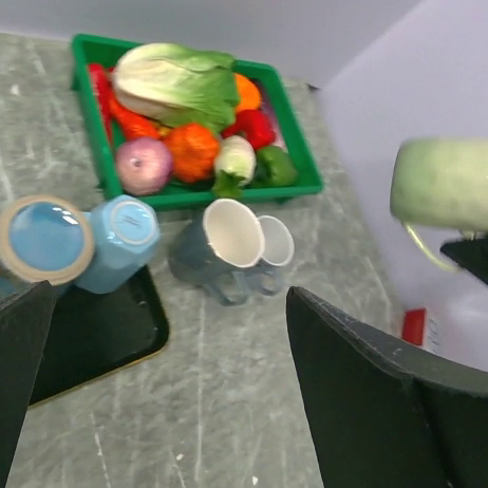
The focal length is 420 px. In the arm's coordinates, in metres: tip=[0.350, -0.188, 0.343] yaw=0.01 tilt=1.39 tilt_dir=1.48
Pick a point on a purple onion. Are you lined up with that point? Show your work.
Purple onion: pixel (144, 163)
Going straight down, the gripper lands at: (15, 393)
Offset right in the picture ≈ 0.088 m
Offset up in the picture ≈ 0.267 m
Picture right, in the arm's axes = (cos(yaw), sin(yaw)) = (cos(0.01), sin(0.01)) = (1.000, 0.010)
Picture up, in the arm's axes = (-sin(yaw), cos(yaw)) = (-0.010, 1.000)
Move = offset right × picture right + offset up × picture up = 0.088 × (1.000, 0.010) + 0.267 × (-0.010, 1.000) = (0.085, 0.268) m
New position = tip + move = (0.350, -0.188) + (0.085, 0.268) = (0.435, 0.080) m
Length of the move = √(0.085² + 0.268²) = 0.281 m
Lined up (within 0.02 m)? 0.281 ≥ 0.02, so no
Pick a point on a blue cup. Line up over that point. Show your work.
Blue cup: pixel (43, 240)
Going straight down, the gripper lands at: (15, 393)
Offset right in the picture ≈ -0.018 m (measured in the arm's xy plane; from this camera angle, the point appears right of the landing spot)
Offset up in the picture ≈ 0.109 m
Picture right, in the arm's axes = (cos(yaw), sin(yaw)) = (cos(0.01), sin(0.01)) = (1.000, 0.010)
Picture up, in the arm's axes = (-sin(yaw), cos(yaw)) = (-0.010, 1.000)
Move = offset right × picture right + offset up × picture up = -0.018 × (1.000, 0.010) + 0.109 × (-0.010, 1.000) = (-0.019, 0.109) m
New position = tip + move = (0.350, -0.188) + (-0.019, 0.109) = (0.331, -0.079) m
Length of the move = √((-0.019)² + 0.109²) = 0.111 m
Already lined up (within 0.02 m)? 0.111 ≥ 0.02, so no
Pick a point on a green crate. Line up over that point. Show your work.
Green crate: pixel (86, 105)
Going straight down, the gripper lands at: (15, 393)
Offset right in the picture ≈ 0.008 m
Offset up in the picture ≈ 0.333 m
Picture right, in the arm's axes = (cos(yaw), sin(yaw)) = (cos(0.01), sin(0.01)) = (1.000, 0.010)
Picture up, in the arm's axes = (-sin(yaw), cos(yaw)) = (-0.010, 1.000)
Move = offset right × picture right + offset up × picture up = 0.008 × (1.000, 0.010) + 0.333 × (-0.010, 1.000) = (0.005, 0.333) m
New position = tip + move = (0.350, -0.188) + (0.005, 0.333) = (0.355, 0.145) m
Length of the move = √(0.005² + 0.333²) = 0.333 m
Already lined up (within 0.02 m)? 0.333 ≥ 0.02, so no
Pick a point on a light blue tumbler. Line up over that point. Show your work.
Light blue tumbler: pixel (125, 242)
Going straight down, the gripper lands at: (15, 393)
Offset right in the picture ≈ 0.056 m
Offset up in the picture ≈ 0.128 m
Picture right, in the arm's axes = (cos(yaw), sin(yaw)) = (cos(0.01), sin(0.01)) = (1.000, 0.010)
Picture up, in the arm's axes = (-sin(yaw), cos(yaw)) = (-0.010, 1.000)
Move = offset right × picture right + offset up × picture up = 0.056 × (1.000, 0.010) + 0.128 × (-0.010, 1.000) = (0.055, 0.129) m
New position = tip + move = (0.350, -0.188) + (0.055, 0.129) = (0.405, -0.059) m
Length of the move = √(0.055² + 0.129²) = 0.140 m
Already lined up (within 0.02 m)? 0.140 ≥ 0.02, so no
